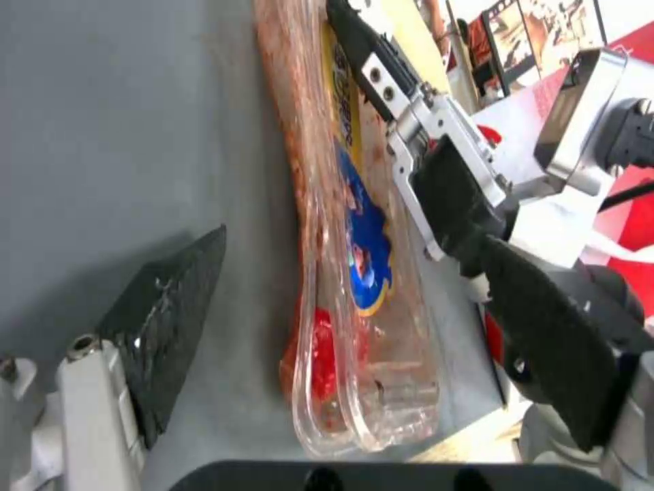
Compute the norm of the vector from pixel (439, 241) to pixel (475, 399). I need it in meters.
Roughly 0.204 m

the depth at pixel (87, 282) (meters)?
Roughly 0.095 m

Tell me the distance between pixel (87, 282) and pixel (187, 127). I need it in meters.
Roughly 0.063 m

Depth to pixel (289, 254), please. I need it in meters.
Roughly 0.166 m

